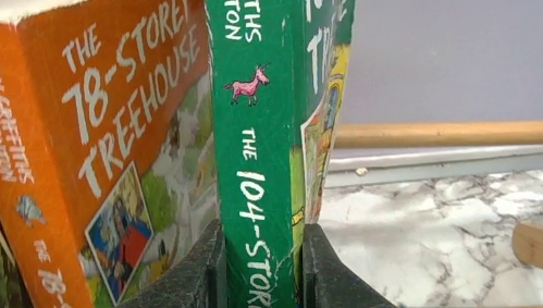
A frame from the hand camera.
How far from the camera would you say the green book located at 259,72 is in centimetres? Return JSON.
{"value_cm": 10.8}
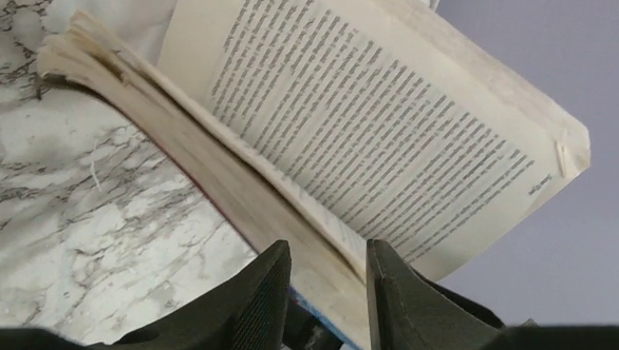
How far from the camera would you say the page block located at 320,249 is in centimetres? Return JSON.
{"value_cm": 16.0}
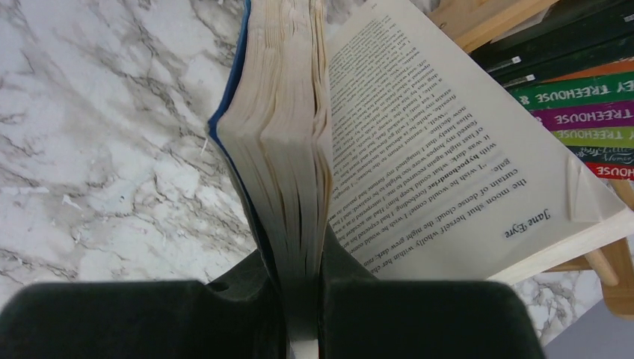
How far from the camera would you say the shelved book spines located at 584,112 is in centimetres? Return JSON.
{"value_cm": 23.7}
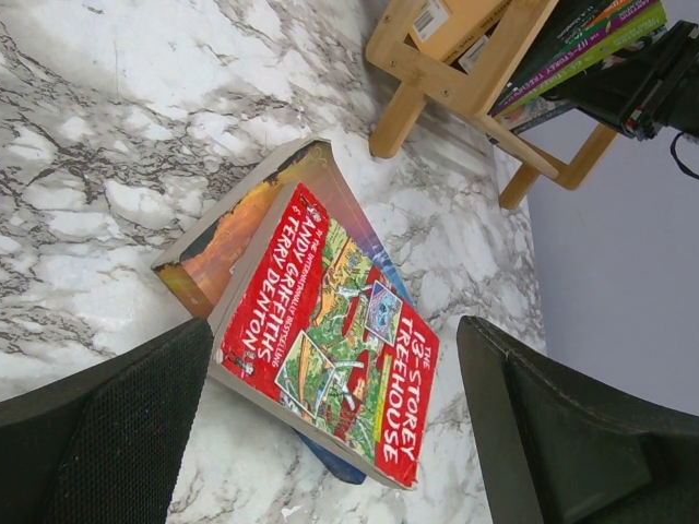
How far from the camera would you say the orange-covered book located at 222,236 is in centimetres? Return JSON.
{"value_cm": 27.0}
